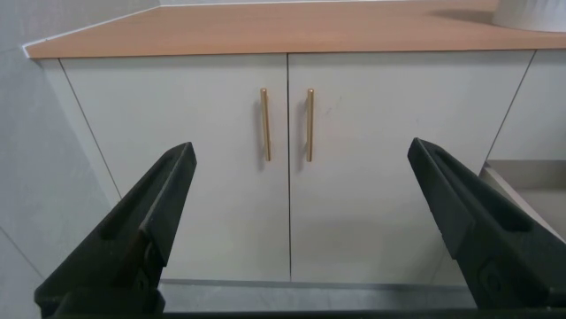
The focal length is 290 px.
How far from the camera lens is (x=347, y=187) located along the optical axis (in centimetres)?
61.5

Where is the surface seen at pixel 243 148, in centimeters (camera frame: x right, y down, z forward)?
(-7.9, -2.7, 56.4)

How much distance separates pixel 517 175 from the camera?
58.6 cm

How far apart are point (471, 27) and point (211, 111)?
488mm

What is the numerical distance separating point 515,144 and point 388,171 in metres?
0.235

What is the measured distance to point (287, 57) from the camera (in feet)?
1.513

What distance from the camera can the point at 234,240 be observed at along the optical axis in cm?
72.6

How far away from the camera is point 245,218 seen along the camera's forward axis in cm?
67.8

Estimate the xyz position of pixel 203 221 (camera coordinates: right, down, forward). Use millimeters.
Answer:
(-192, 142, 689)

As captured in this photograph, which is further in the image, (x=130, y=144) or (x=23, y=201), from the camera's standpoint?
(x=130, y=144)

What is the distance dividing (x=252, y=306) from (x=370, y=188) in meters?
0.521

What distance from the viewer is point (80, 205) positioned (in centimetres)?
57.8

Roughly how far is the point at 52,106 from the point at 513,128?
0.834m

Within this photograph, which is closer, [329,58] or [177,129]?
[329,58]

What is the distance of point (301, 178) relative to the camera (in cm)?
60.4

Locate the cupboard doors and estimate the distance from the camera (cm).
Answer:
[283, 168], 59.1 cm

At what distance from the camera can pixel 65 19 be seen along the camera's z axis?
53.6 centimetres

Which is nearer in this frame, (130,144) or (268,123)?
(268,123)
